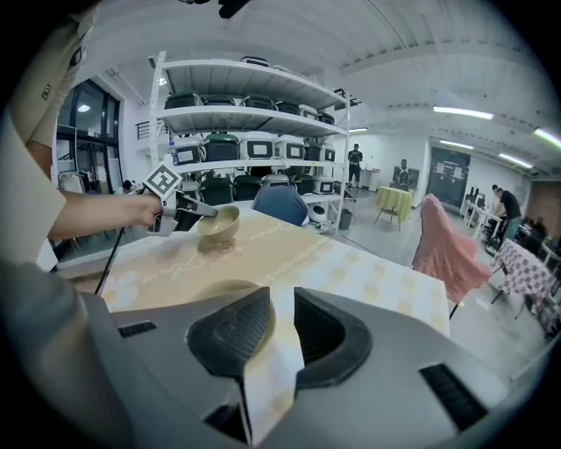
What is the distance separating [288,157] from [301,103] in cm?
98.2

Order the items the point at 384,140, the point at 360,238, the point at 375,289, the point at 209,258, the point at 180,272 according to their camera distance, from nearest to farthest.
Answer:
1. the point at 375,289
2. the point at 180,272
3. the point at 209,258
4. the point at 360,238
5. the point at 384,140

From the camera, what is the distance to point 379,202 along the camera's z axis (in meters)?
2.079

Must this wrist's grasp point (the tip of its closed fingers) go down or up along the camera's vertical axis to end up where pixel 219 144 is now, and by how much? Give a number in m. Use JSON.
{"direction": "up", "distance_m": 0.683}

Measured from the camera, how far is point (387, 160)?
3621mm

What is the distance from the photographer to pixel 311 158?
4.658 feet

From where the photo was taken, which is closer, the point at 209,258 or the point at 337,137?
the point at 209,258

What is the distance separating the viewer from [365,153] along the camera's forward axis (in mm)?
4198

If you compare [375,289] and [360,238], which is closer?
[375,289]

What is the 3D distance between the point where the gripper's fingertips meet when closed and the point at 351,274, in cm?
22.0

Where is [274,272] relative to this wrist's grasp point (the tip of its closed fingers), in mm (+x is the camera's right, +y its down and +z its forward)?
(-10, 53, 163)

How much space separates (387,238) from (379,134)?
4.178 meters

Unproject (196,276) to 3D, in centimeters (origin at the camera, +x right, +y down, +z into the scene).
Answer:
(-18.5, 11.8, 24.4)

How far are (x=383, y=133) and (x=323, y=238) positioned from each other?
5.518 metres

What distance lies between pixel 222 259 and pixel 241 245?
0.072 metres

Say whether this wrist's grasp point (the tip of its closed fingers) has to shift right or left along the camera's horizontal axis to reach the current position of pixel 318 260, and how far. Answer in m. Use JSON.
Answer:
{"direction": "right", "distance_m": 0.092}

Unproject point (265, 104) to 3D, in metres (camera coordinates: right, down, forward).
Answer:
(-0.166, -1.117, 1.006)

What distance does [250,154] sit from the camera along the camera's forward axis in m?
1.040

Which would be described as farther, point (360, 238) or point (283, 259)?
point (360, 238)

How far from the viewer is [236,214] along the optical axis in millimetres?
352

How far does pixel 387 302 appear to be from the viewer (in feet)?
0.579

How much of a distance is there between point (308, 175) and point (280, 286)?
1610 millimetres

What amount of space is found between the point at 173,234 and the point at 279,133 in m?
1.755

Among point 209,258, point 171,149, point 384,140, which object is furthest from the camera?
point 384,140

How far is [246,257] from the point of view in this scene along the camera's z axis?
0.314 m

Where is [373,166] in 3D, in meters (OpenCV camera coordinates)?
(3.361, -2.067, 4.091)

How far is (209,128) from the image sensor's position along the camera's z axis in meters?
1.141
